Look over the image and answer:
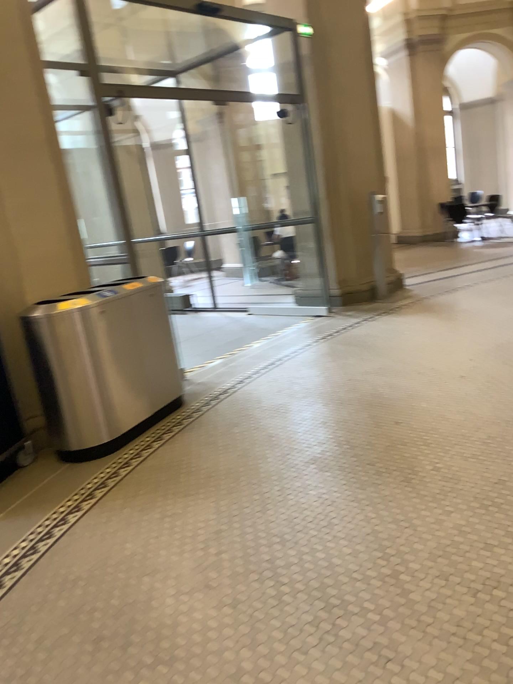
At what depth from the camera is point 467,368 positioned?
162 inches

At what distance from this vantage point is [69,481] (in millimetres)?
3369

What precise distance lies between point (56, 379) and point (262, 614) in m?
2.08

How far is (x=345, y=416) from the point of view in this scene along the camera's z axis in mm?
3678

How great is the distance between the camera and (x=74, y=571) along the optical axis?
2.45 meters

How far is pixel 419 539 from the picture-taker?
231 cm

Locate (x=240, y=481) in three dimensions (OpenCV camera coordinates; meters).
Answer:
(-0.09, 0.75, 3.04)

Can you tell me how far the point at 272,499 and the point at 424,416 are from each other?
1.21 m

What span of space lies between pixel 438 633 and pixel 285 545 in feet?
2.45

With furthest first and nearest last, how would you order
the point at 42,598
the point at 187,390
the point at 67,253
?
the point at 187,390 > the point at 67,253 > the point at 42,598

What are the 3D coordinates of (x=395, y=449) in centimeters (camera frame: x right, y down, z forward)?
(76, 60, 312)

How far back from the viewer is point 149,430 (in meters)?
3.94

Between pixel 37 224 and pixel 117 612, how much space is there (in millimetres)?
2741

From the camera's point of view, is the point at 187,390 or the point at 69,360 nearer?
the point at 69,360

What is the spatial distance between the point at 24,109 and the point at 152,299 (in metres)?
1.54

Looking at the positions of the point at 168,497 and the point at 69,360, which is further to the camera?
the point at 69,360

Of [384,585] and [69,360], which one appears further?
[69,360]

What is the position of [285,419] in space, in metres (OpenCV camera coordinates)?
(0.19, 0.53, 3.79)

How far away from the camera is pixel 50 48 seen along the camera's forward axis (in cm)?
424

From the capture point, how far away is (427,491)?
8.69ft

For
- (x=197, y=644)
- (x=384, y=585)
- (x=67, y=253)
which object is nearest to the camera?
(x=197, y=644)

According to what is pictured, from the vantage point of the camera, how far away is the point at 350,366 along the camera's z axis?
467 centimetres

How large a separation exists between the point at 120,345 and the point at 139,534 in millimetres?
1510
